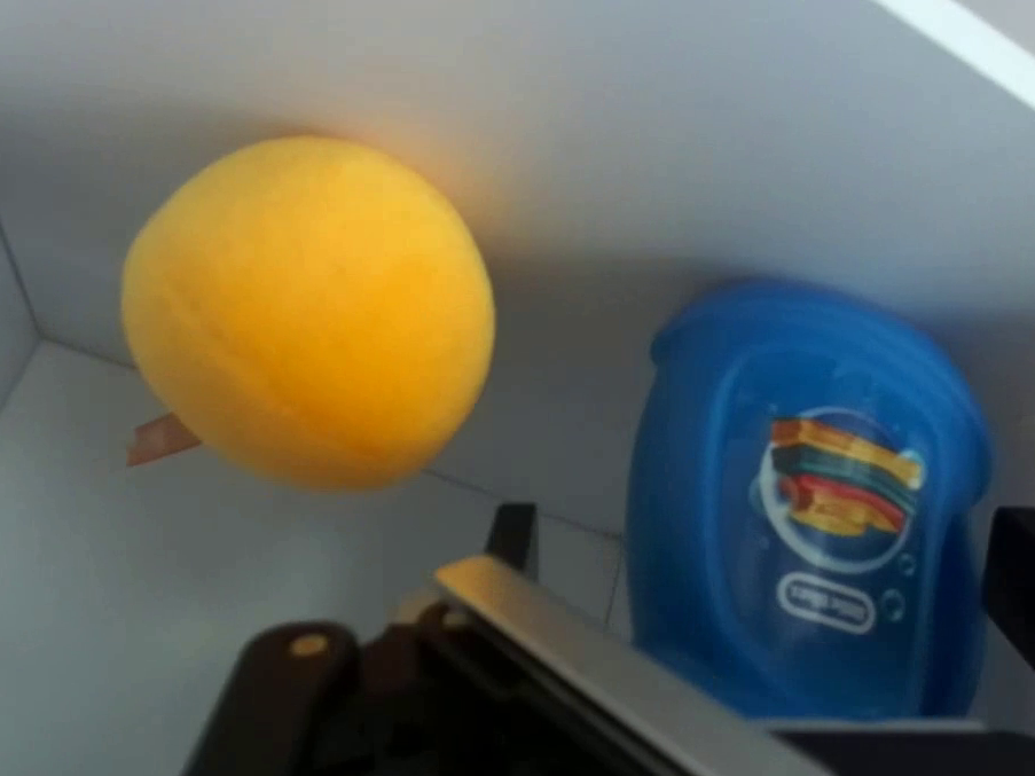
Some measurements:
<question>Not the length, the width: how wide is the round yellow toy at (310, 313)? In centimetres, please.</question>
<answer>around 6.3 centimetres</answer>
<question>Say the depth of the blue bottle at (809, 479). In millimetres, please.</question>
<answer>around 146 millimetres</answer>
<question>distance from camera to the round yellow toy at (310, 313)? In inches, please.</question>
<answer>around 5.3 inches</answer>
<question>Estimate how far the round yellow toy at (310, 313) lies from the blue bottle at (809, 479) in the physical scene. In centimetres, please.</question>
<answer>around 8.8 centimetres</answer>
